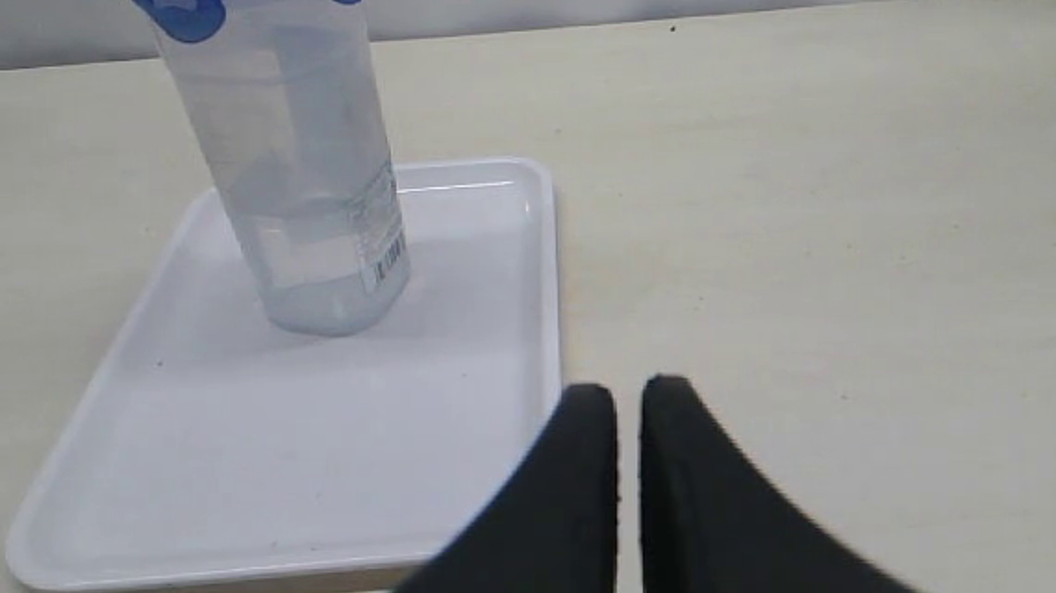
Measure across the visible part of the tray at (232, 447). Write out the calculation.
Real span ≈ 19.6 cm
Opposite edges: (86, 394), (558, 352)
Apparent span = √((558 − 86)² + (394 − 352)²) = 474 px
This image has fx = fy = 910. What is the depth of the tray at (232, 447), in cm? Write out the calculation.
Depth = focal length × real span / apparent span = 910 × 19.6 / 474 = 37.6 cm
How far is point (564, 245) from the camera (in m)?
0.47
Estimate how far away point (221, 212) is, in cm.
50.7
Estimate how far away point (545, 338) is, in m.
0.40
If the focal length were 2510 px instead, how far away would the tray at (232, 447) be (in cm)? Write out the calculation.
Depth = focal length × real span / apparent span = 2510 × 19.6 / 474 = 103.8 cm
